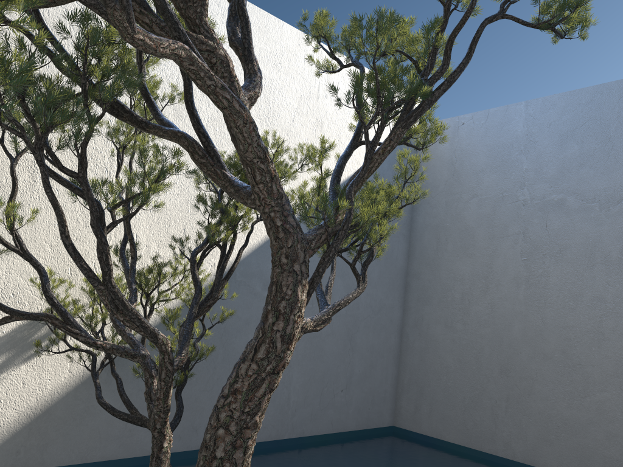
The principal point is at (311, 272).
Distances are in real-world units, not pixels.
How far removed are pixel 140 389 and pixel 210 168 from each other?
6.00ft

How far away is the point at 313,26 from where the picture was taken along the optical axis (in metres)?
2.28

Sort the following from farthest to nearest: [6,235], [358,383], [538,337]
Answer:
[358,383] > [538,337] > [6,235]

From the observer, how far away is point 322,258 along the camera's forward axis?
5.66ft

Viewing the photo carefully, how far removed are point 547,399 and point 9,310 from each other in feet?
11.3

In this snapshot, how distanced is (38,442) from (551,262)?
3.51 m

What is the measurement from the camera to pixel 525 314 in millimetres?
4030

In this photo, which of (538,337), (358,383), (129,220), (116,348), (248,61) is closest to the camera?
(248,61)

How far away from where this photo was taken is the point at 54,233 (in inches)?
112

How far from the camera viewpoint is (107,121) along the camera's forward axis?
3.03 m

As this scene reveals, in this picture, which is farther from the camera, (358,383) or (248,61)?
(358,383)

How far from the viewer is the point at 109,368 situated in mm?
3053

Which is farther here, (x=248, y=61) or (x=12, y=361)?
(x=12, y=361)

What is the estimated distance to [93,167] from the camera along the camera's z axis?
2.97 metres

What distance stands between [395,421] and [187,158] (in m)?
2.91

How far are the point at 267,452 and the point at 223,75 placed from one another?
9.13ft

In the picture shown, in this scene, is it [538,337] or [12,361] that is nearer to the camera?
[12,361]

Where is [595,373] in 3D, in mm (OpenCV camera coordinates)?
(1915, 679, 3630)

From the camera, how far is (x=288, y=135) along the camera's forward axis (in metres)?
3.91

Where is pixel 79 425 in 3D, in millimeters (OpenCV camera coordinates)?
(-1272, 838, 2948)

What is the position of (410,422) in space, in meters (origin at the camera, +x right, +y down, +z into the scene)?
(0.86, 1.30, 4.67)

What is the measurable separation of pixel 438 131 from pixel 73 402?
2.33 meters

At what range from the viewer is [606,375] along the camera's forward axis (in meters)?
3.58
